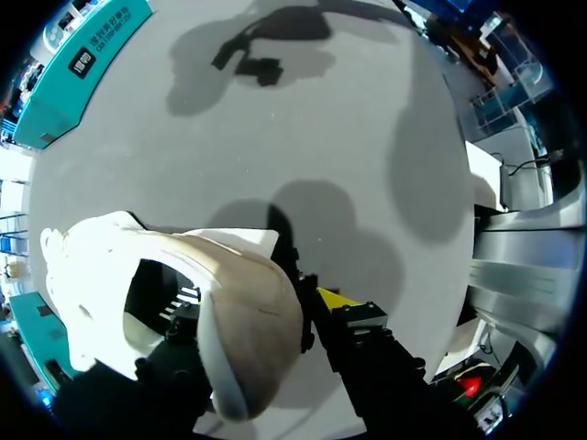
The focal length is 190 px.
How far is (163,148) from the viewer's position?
156mm

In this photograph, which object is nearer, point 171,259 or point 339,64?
point 171,259

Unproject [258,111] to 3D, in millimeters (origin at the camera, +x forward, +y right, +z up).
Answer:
(159, -26, 100)

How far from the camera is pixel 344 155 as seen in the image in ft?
0.519

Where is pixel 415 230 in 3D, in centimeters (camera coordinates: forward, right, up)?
(15.7, 12.3, -1.1)

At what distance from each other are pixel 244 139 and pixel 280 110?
44 millimetres

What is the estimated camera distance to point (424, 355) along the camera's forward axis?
0.150m

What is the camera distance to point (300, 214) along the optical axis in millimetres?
155

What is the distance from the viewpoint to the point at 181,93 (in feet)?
0.522

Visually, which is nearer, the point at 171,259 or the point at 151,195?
the point at 171,259

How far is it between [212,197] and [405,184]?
0.580 feet

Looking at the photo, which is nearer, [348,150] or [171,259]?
[171,259]

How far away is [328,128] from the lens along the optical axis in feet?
0.522

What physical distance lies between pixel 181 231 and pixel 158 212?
0.106 ft

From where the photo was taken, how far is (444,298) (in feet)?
0.505

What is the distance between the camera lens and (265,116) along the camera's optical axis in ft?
0.521

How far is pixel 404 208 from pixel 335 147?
0.086 m

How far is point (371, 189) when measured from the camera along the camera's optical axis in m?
0.157

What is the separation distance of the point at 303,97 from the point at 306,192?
0.312ft

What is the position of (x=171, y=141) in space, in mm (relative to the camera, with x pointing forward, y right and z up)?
(156, -113, 76)

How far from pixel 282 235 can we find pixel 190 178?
3.78 inches
